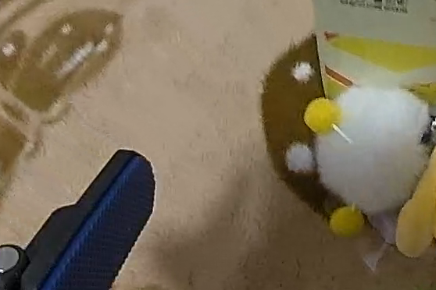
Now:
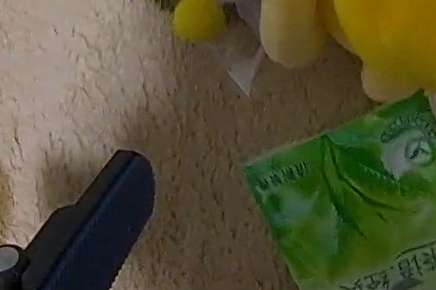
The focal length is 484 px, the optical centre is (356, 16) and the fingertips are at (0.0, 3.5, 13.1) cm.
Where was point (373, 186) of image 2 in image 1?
out of view
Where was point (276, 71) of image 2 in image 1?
[396, 259]
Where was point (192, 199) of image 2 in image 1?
out of view
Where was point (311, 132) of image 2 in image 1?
out of view
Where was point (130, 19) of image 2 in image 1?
[292, 215]
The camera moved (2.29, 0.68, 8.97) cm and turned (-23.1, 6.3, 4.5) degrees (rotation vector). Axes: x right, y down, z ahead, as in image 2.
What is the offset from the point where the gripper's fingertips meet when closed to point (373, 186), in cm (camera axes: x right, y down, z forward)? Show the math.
Same point in image 1: out of view, so can't triangulate
Depth ≈ 11.2 cm
Right of the camera ≈ 0.4 cm
Down from the camera ≈ 4.2 cm
Offset = (right, down, depth) − fingertips = (0.4, 4.2, 11.2) − (0.0, 3.5, 13.1) = (0.4, 0.7, -1.9) cm
Would closing now pinch that exact spot? yes
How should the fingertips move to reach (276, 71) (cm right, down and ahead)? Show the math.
Same point in image 1: (396, 259)
Lens distortion: too large to triangulate
Depth ≈ 15.1 cm
Right of the camera = (x − centre x) × depth / focal length = (276 − 356) × 15.1 / 484 = -2.5 cm
Down from the camera = (y − centre y) × depth / focal length = (71 − 16) × 15.1 / 484 = 1.7 cm
Offset = (right, down, depth) − fingertips = (-2.5, 1.7, 15.1) − (0.0, 3.5, 13.1) = (-2.5, -1.8, 2.0) cm
Would closing now pinch that exact spot? no
